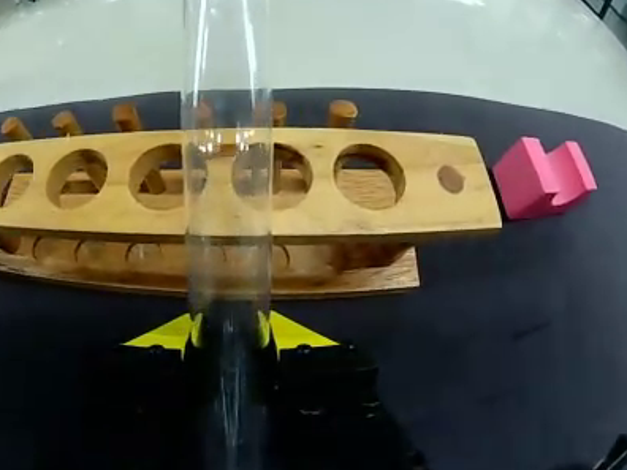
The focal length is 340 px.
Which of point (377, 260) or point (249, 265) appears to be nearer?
point (249, 265)

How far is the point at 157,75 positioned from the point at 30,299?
55.15 inches

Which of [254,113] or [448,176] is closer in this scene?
[254,113]

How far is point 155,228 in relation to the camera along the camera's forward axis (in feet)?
0.263

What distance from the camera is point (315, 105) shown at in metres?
0.210

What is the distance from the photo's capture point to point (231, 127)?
0.076 meters

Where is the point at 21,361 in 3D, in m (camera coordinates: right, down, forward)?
(-0.148, 0.076, 0.118)

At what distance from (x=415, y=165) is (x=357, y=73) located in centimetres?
148.5

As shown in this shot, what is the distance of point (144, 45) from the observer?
1.281 meters

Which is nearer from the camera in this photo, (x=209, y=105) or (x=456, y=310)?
(x=209, y=105)

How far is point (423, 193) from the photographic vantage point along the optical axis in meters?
0.096

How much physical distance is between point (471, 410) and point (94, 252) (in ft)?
0.708

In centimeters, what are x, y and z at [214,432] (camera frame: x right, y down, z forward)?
(-2.5, 5.9, 8.3)

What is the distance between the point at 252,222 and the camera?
7.7cm

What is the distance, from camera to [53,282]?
0.137 m

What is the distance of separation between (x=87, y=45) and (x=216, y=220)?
1893mm

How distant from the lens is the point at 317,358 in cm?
8.1

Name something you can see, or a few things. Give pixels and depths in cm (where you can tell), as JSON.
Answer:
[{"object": "pink block", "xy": [545, 179]}, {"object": "rack", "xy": [124, 211], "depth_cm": 8.0}, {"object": "clear glass test tube", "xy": [227, 223]}]
